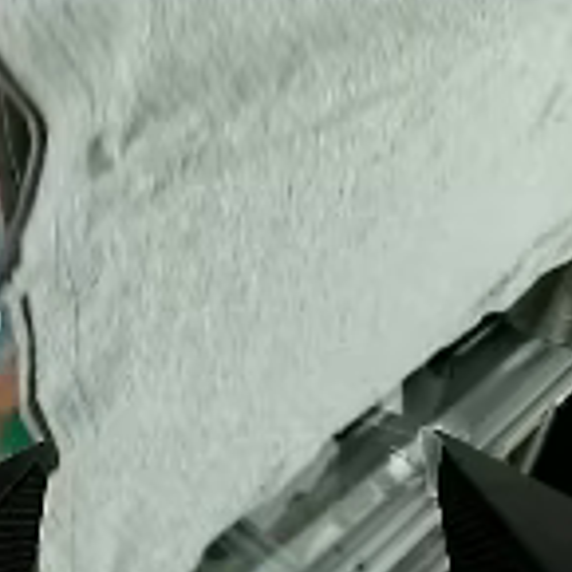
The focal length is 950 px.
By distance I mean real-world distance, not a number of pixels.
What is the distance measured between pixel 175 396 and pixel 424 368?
11.95 inches

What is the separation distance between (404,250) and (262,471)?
0.12 m

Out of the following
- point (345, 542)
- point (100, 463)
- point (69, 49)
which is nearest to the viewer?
point (69, 49)

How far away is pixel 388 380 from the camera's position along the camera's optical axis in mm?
502

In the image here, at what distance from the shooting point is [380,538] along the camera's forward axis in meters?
0.64

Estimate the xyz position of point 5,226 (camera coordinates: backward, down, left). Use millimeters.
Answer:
(-244, -15, 73)

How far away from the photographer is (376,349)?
1.528 feet

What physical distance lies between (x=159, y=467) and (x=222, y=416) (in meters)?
0.04

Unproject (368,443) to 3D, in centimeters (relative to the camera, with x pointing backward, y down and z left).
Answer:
(-57.2, 9.5, -5.0)

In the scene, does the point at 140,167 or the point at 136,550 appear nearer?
the point at 140,167

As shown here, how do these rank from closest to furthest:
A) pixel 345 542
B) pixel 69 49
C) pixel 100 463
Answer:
pixel 69 49, pixel 100 463, pixel 345 542

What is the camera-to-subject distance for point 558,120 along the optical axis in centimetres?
49.1

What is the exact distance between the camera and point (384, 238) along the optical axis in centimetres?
40.6

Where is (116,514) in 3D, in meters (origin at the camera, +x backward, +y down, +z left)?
(-0.357, 0.088, 0.065)

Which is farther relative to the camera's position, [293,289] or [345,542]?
[345,542]

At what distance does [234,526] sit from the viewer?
479 mm

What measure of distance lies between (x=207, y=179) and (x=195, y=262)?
1.23 inches

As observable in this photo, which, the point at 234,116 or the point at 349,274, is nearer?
the point at 234,116

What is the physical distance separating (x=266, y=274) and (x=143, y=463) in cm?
8.5

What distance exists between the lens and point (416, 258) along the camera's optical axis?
0.44 m

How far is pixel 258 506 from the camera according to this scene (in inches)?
18.88

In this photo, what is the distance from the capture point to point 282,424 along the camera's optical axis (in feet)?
1.41

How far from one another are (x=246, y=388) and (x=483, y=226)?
0.17m
